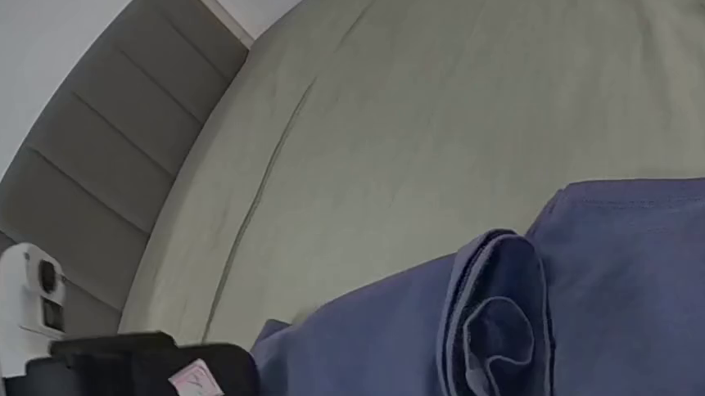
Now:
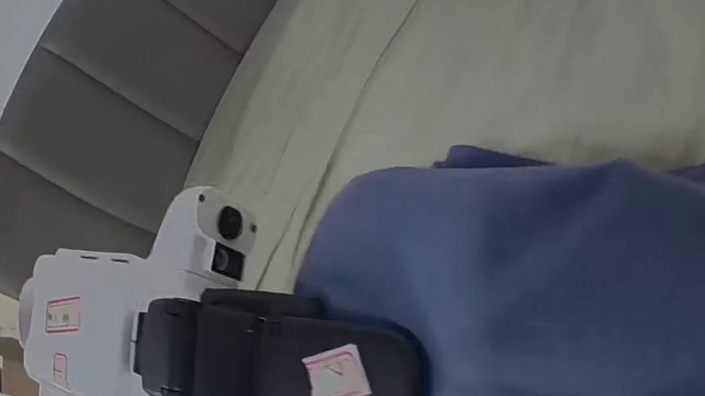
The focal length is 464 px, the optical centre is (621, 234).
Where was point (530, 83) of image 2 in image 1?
[311, 242]
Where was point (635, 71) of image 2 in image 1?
[356, 225]
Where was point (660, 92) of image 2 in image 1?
[365, 236]
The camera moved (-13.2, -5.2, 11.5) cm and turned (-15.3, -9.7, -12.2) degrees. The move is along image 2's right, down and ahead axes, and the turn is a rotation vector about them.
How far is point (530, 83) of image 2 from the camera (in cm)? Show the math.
Match in image 1: (311, 242)
Lens distortion: too large to triangulate
Estimated depth ≈ 22.3 cm
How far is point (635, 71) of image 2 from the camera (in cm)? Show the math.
Match in image 1: (356, 225)
Lens distortion: too large to triangulate
Estimated depth ≈ 19.9 cm
